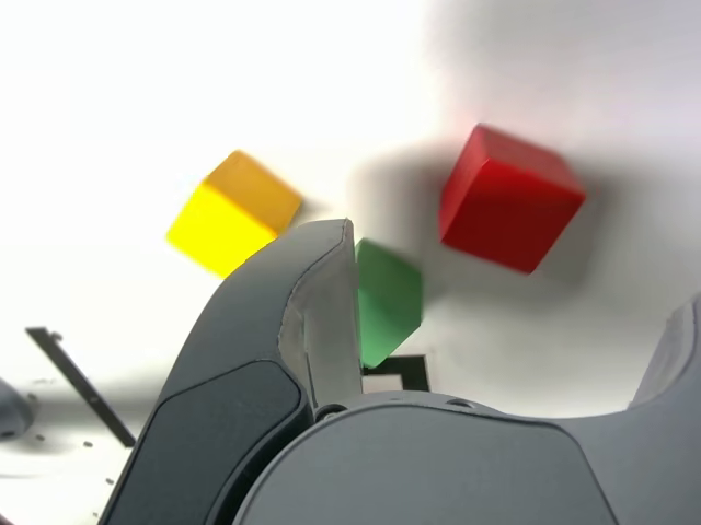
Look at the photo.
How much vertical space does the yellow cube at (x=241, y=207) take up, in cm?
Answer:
Approx. 4.0 cm.
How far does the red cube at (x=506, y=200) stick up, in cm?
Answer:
Approx. 3.9 cm.
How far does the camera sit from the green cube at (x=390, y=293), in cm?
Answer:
Approx. 20.3 cm.
